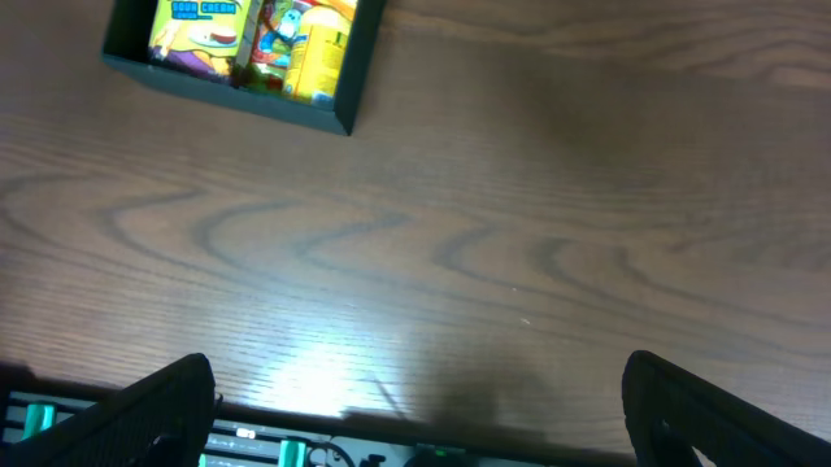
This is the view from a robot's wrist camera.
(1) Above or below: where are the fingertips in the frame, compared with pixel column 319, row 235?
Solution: Below.
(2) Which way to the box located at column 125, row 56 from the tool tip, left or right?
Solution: Left.
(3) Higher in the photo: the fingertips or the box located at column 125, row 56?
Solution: The box located at column 125, row 56.
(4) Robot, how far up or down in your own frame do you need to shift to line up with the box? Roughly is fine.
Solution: 6 cm up.
